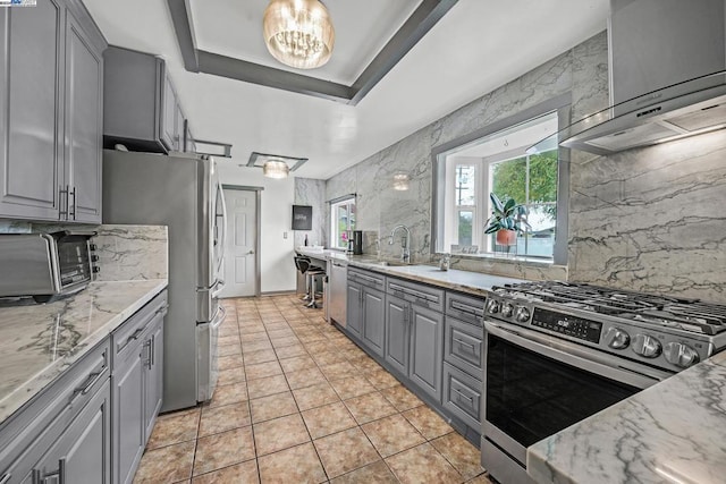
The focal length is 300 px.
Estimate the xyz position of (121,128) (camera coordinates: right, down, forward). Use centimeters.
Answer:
(-158, -74, 198)

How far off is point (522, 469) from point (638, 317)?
84cm

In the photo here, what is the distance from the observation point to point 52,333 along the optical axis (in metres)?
0.98

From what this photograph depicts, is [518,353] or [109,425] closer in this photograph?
[109,425]

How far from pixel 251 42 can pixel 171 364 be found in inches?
87.2

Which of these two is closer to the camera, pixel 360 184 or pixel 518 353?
pixel 518 353

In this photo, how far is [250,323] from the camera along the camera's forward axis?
4098 mm

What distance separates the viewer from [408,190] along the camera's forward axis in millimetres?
3535

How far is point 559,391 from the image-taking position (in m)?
1.21

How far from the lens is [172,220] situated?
2.06 meters

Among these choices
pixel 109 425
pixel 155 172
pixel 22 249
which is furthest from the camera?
pixel 155 172

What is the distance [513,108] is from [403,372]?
2.20 meters

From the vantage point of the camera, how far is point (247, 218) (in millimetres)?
5793

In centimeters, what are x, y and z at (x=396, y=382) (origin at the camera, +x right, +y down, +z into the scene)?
(28, 117, 251)

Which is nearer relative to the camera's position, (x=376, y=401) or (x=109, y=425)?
(x=109, y=425)

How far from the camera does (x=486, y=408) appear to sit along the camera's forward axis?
155cm

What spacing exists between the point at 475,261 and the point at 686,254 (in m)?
1.29

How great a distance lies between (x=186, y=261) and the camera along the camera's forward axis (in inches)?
82.4

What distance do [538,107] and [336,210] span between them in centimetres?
449

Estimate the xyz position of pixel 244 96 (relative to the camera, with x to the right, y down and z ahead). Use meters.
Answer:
(-1.02, -1.25, 2.60)

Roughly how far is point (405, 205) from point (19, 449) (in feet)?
10.9

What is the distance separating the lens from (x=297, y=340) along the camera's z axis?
11.4 ft

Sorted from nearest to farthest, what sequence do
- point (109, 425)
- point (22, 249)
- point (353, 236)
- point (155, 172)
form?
point (109, 425) → point (22, 249) → point (155, 172) → point (353, 236)
